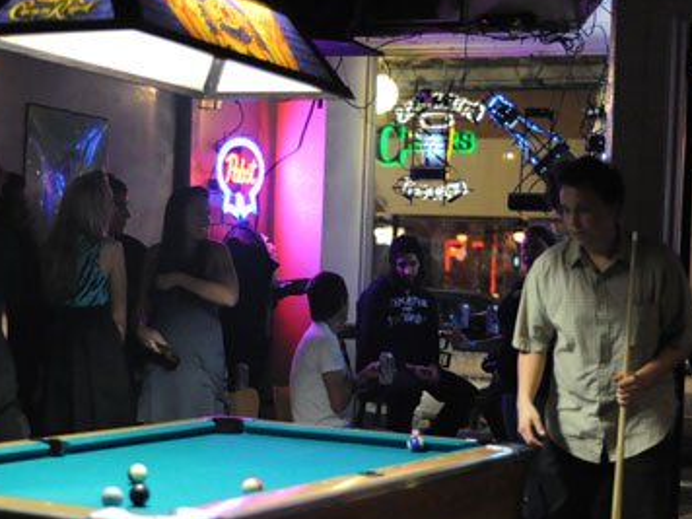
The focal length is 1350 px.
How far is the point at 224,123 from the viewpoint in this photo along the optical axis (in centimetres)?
1047

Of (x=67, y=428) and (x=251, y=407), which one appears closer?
(x=67, y=428)

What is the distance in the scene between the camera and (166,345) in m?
6.28

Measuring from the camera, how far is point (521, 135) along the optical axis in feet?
41.6

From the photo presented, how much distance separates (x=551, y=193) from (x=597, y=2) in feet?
4.05

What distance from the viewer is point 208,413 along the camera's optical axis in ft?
21.0

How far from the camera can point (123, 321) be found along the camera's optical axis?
6.04 m

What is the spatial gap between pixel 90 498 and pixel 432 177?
10856 mm

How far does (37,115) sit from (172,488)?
181 inches

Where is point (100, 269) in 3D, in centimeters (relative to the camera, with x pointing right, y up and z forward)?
(-108, -4, 590)

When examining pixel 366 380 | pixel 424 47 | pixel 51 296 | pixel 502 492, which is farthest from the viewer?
pixel 424 47

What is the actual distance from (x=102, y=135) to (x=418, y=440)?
4.68m

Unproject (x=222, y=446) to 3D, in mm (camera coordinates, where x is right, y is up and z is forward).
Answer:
(-419, -634, 4543)

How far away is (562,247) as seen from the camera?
494 cm

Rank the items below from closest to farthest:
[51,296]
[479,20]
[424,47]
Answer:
[51,296] → [479,20] → [424,47]

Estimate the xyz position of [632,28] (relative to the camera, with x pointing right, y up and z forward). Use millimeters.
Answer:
(1229, 992, 5896)

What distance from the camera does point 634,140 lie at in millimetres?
5911

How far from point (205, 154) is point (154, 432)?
5.76 meters

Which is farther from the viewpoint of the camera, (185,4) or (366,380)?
(366,380)

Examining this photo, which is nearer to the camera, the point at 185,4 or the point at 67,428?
the point at 185,4

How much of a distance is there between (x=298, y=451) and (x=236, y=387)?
9.35ft

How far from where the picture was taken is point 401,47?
1126 centimetres

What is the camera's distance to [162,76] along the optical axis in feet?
17.3
